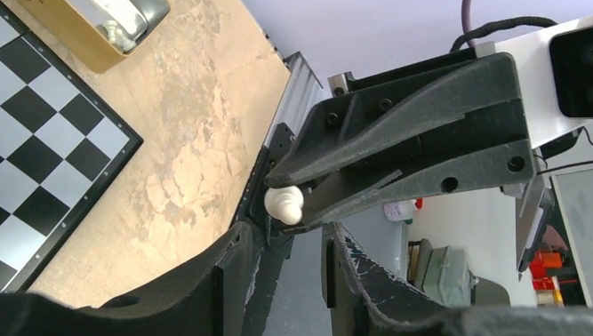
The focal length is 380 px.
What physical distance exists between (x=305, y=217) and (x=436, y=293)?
2219 millimetres

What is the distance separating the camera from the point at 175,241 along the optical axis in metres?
0.449

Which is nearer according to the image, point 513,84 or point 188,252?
point 513,84

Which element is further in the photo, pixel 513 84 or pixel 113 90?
pixel 113 90

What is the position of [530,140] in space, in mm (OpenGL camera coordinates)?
(111, 13, -175)

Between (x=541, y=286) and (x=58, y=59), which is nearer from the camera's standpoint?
(x=58, y=59)

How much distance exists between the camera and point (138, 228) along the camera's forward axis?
41.3 cm

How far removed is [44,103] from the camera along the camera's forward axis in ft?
1.138

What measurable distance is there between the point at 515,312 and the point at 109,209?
0.416 metres

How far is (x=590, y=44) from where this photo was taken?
0.163m

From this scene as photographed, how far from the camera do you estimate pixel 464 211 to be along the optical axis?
2.735m

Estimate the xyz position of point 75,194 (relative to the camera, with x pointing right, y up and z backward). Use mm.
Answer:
(-200, -24, -352)

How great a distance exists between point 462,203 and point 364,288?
2.971 meters

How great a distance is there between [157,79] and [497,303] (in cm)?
236.0

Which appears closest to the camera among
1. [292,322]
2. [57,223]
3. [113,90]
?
[57,223]

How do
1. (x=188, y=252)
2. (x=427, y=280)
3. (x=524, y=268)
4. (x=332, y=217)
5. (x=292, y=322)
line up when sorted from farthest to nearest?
1. (x=427, y=280)
2. (x=524, y=268)
3. (x=292, y=322)
4. (x=188, y=252)
5. (x=332, y=217)

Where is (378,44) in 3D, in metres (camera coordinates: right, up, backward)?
(0.159, 0.240, -0.731)

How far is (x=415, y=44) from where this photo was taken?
0.713 m

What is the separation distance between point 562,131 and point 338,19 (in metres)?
0.587

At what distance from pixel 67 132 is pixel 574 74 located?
390mm

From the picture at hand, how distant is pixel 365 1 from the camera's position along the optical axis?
673mm

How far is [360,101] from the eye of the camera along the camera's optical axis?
0.659 ft

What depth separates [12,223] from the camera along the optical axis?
30.7 centimetres
